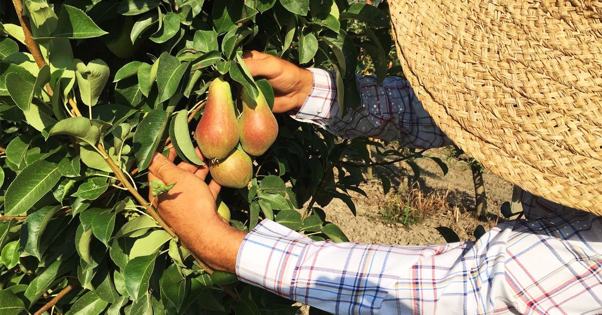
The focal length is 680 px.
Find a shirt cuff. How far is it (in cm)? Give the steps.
Pixel: (270, 257)
Edges: (256, 285), (285, 227)
Apparent span = √((285 − 256)² + (285 − 227)²) = 65 px
Real span ≈ 8.1 cm
Distance = focal length × real span / apparent span = 680 × 8.1 / 65 = 84.7 cm
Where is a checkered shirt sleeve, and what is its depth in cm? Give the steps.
Pixel: (373, 112)
Edges: (308, 97), (451, 141)
Apparent span = √((451 − 308)² + (141 − 97)²) = 150 px
Real span ≈ 24.9 cm
Distance = focal length × real span / apparent span = 680 × 24.9 / 150 = 112.9 cm
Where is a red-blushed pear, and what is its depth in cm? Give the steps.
Pixel: (218, 122)
Edges: (215, 158), (221, 77)
Apparent span = √((221 − 215)² + (158 − 77)²) = 81 px
Real span ≈ 9.8 cm
Distance = focal length × real span / apparent span = 680 × 9.8 / 81 = 82.3 cm
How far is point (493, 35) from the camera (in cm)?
77.6
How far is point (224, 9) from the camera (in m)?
0.854
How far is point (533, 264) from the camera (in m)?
0.787
